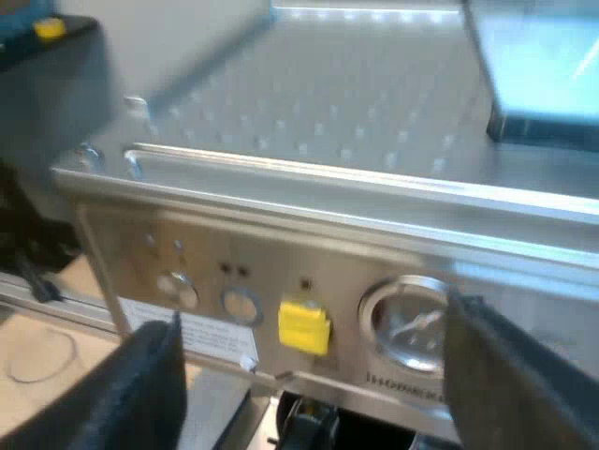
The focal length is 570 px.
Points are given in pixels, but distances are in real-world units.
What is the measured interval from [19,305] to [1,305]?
0.096 ft

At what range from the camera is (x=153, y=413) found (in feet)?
0.311

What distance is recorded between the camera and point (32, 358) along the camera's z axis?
63.2 centimetres

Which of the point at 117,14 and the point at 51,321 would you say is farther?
the point at 117,14

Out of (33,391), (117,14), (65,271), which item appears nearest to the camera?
(33,391)

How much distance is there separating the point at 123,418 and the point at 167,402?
0.070ft

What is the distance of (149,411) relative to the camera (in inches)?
3.65

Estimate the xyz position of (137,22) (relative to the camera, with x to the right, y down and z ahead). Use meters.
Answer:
(-0.340, -0.422, 1.148)

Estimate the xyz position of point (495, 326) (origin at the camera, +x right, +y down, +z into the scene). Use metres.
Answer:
(0.045, 0.022, 0.136)

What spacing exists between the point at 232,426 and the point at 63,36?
0.903 metres

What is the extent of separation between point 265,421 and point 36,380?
10.86 inches

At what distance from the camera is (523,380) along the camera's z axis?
0.118m

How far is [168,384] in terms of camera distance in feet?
0.335

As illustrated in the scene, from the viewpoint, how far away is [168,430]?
0.346 ft

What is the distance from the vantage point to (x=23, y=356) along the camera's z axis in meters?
0.636

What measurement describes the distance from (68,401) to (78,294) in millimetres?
684

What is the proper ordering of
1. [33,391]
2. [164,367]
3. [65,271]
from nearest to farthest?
[164,367], [33,391], [65,271]

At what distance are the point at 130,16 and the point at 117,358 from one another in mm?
1189

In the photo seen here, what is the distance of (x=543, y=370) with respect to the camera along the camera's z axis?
0.117 metres

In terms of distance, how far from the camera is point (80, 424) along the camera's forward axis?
7.4cm

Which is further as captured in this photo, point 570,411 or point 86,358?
point 86,358

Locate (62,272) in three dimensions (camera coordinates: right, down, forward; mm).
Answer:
(-322, 49, 755)

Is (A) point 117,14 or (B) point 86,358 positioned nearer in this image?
(B) point 86,358
